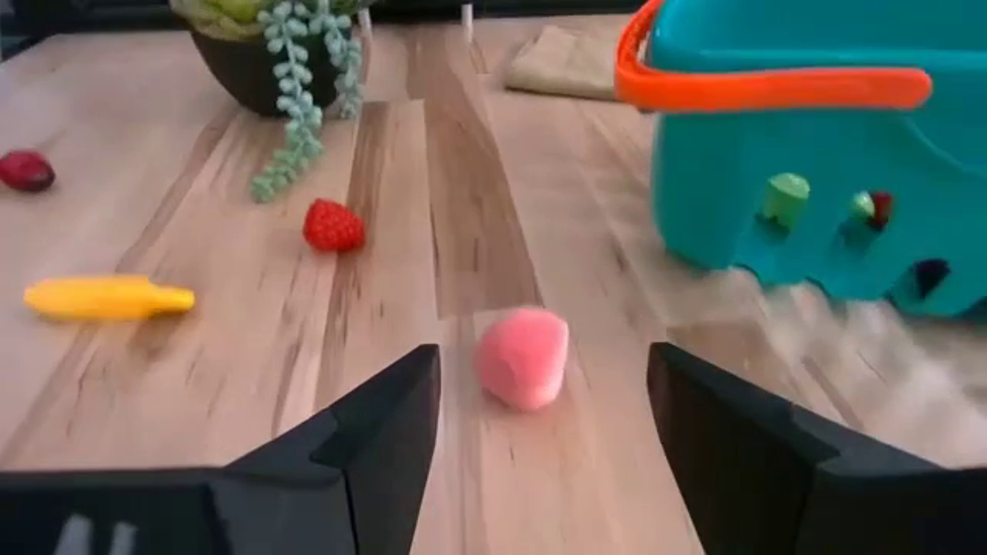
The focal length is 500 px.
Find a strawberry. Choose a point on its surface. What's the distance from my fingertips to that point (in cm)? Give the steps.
Where the fingertips would meet: pixel (552, 362), depth ≈ 10.9 cm
Strawberry: pixel (333, 225), depth ≈ 22.2 cm
Forward = object depth − fingertip depth = 22.2 − 10.9 = 11.3 cm
Right of the fingertips ≈ -8.6 cm
Down from the fingertips ≈ -4.1 cm
Straight-line distance = √(forward² + right² + down²) = √(11.3² + (-8.6)² + (-4.1)²) = 14.8 cm
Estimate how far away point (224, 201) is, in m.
0.263
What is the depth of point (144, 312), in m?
0.195
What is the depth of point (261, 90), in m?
0.320
